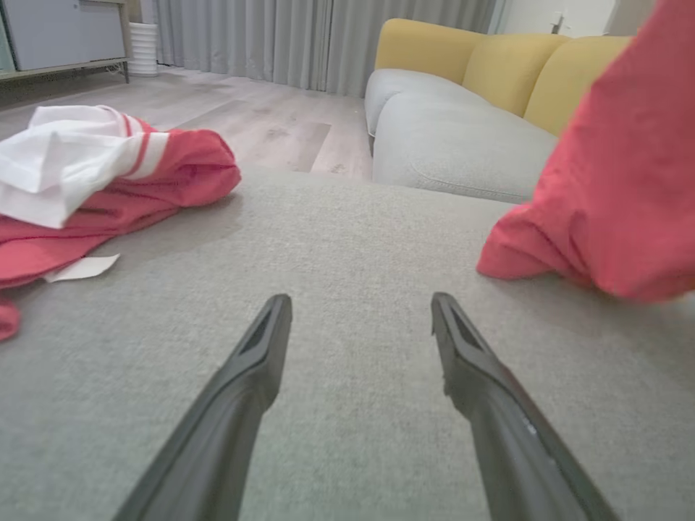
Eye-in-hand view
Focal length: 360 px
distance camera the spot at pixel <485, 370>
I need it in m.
0.075 meters.
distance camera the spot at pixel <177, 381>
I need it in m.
0.168 meters.
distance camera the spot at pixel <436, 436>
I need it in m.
0.159 meters.
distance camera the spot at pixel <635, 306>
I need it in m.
0.255 meters.
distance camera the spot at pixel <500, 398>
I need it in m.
0.069 meters.
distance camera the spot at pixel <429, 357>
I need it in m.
0.194 meters.
